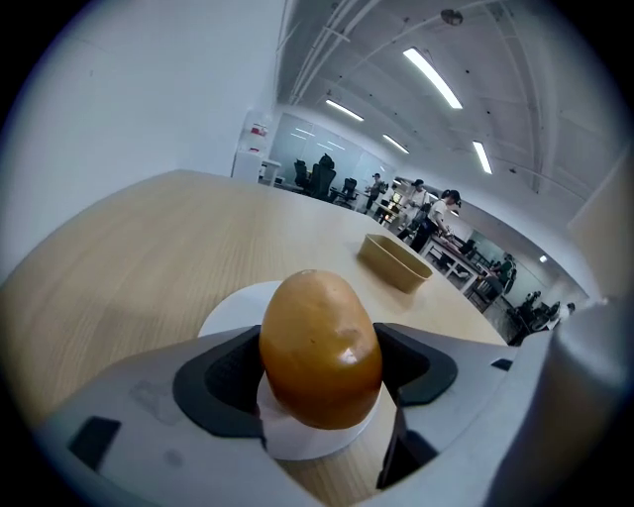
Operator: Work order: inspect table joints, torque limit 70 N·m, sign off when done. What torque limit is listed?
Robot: 70 N·m
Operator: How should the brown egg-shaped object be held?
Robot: Gently, without squeezing hard
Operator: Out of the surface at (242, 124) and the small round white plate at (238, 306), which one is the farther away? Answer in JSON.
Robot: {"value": "surface at (242, 124)"}
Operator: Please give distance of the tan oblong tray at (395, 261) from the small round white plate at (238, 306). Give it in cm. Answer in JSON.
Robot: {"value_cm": 24.7}
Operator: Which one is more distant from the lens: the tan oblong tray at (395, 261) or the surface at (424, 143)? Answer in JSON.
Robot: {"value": "surface at (424, 143)"}
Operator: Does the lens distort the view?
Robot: Yes, it's a wide fisheye view with dark corners.
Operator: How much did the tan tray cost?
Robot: Can't tell from the photo
